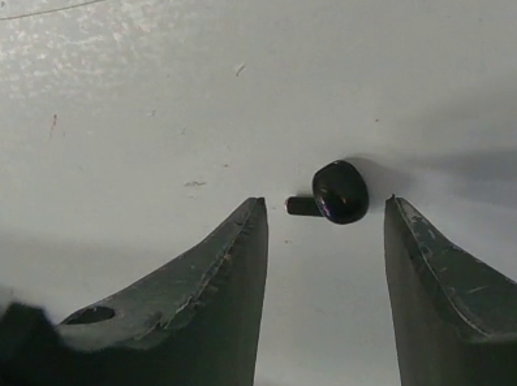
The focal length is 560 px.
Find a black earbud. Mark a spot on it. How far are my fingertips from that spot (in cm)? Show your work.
Where the fingertips would meet: pixel (325, 207), depth ≈ 14.9 cm
Black earbud: pixel (336, 202), depth ≈ 16.3 cm
Ahead = object depth − fingertip depth = 16.3 − 14.9 = 1.4 cm
Right of the fingertips ≈ 0.3 cm
Down from the fingertips ≈ 0.0 cm
Total distance = √(ahead² + right² + down²) = √(1.4² + 0.3² + 0.0²) = 1.4 cm
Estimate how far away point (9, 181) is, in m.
0.25
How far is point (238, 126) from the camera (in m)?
0.17
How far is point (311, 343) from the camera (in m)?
0.21
